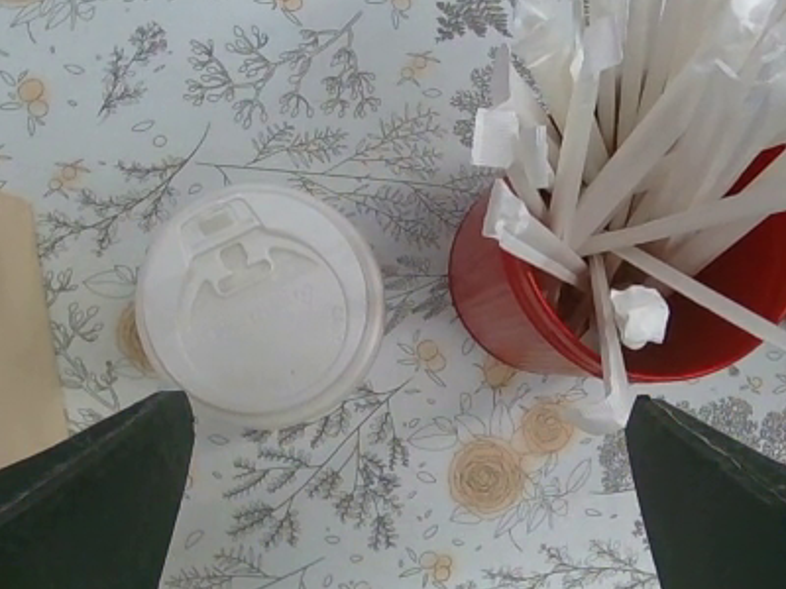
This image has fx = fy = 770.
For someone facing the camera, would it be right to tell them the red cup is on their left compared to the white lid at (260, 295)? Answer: yes
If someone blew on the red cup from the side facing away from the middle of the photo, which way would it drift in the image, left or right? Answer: left
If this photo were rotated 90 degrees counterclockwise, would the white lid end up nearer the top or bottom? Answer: bottom
